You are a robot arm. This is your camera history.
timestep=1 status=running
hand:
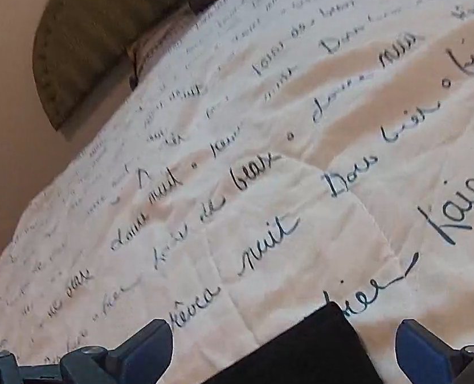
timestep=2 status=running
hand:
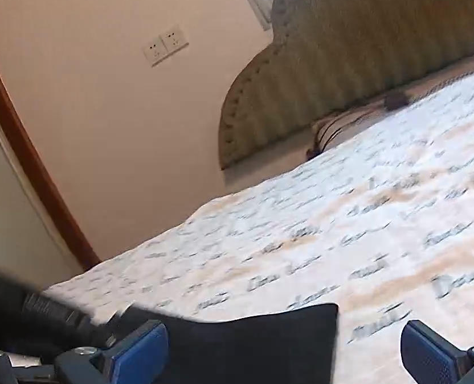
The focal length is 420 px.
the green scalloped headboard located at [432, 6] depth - 1314 mm.
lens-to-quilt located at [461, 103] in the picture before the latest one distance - 187 mm.
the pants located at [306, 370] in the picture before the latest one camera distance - 155 mm.
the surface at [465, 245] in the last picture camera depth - 283 mm.
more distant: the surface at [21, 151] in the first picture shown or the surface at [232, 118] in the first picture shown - The surface at [21, 151] in the first picture shown.
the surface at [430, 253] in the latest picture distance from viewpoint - 299 mm.
